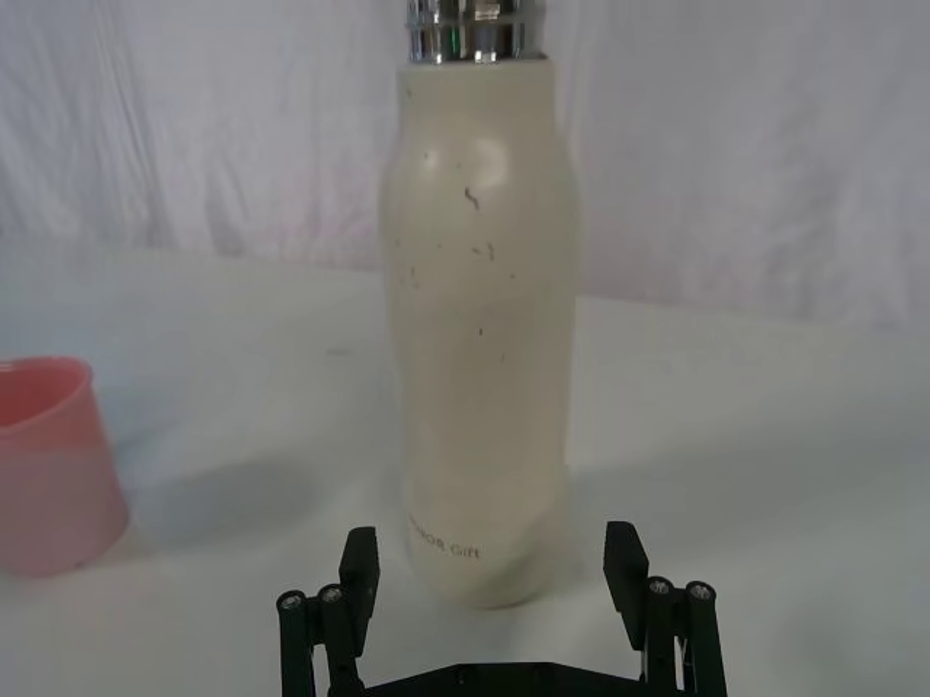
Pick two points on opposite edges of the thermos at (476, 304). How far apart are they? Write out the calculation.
Physical size: about 6.1 cm
Opposite edges: (387, 304), (574, 304)
Apparent size = 574 - 387 = 187 px
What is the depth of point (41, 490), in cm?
23.7
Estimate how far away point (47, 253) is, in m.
0.698
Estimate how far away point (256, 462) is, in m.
0.330
